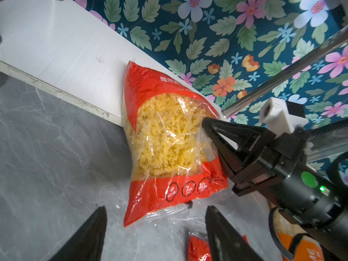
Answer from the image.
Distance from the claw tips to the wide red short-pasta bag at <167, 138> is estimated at 10.3 cm.
